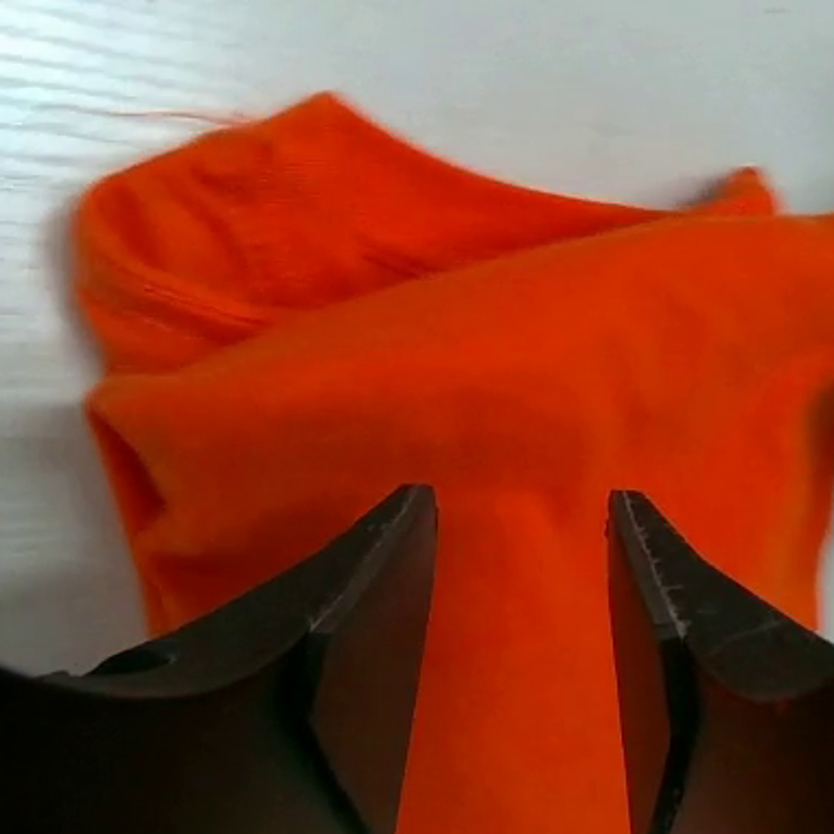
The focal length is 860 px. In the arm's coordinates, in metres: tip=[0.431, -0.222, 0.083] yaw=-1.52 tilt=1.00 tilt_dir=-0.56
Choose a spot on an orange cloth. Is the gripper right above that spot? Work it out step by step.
Orange cloth: pixel (338, 316)
Going straight down, the gripper lands at: (379, 469)
Gap right in the image ≈ -0.005 m
Gap up in the image ≈ 0.032 m
Image right, in the arm's axes = (cos(yaw), sin(yaw)) = (cos(-1.52), sin(-1.52)) = (0.051, -0.999)
Image up, in the arm's axes = (-sin(yaw), cos(yaw)) = (0.999, 0.051)
Move = gap right * image right + gap up * image up = -0.005 * (0.051, -0.999) + 0.032 * (0.999, 0.051) = (0.032, 0.007) m
Target = tip + move = (0.431, -0.222) + (0.032, 0.007) = (0.463, -0.215) m
Distance to move = sqrt(0.032^2 + 0.007^2) = 0.033 m
Lined up (within 0.02 m)? 0.033 >= 0.02, so no
